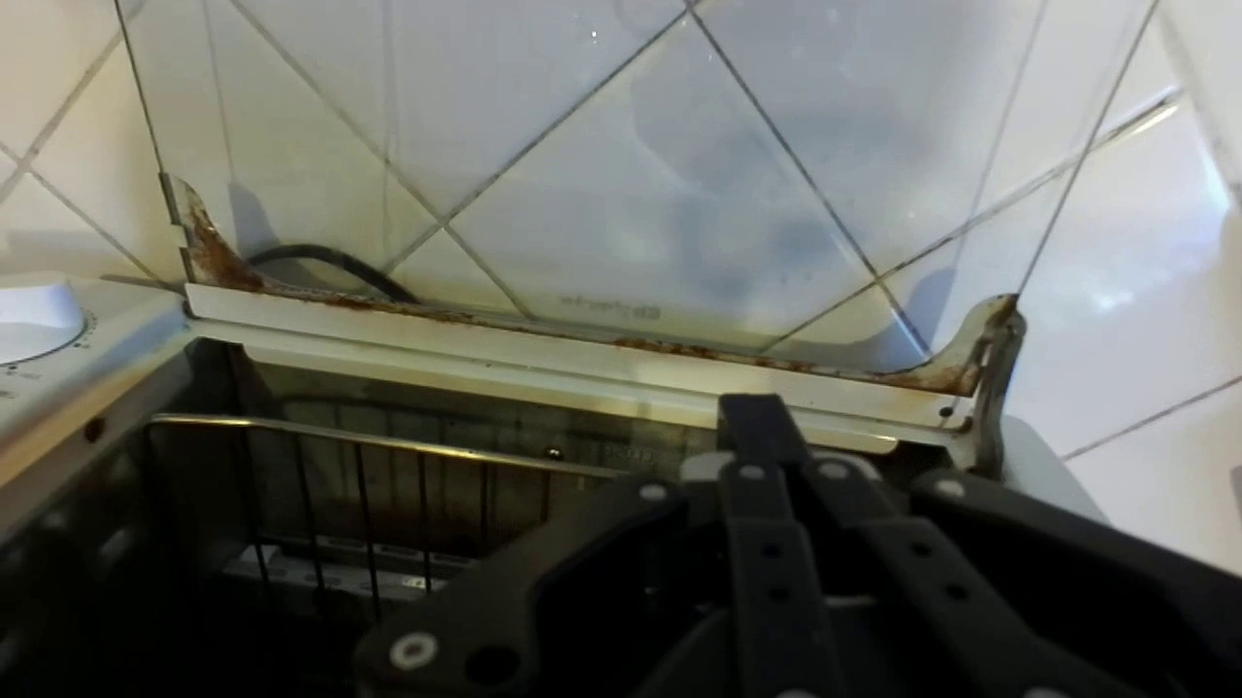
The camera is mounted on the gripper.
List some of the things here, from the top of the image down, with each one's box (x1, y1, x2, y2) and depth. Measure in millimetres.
black power cord: [248, 243, 419, 303]; 262 mm
metal wire rack: [146, 413, 622, 619]; 251 mm

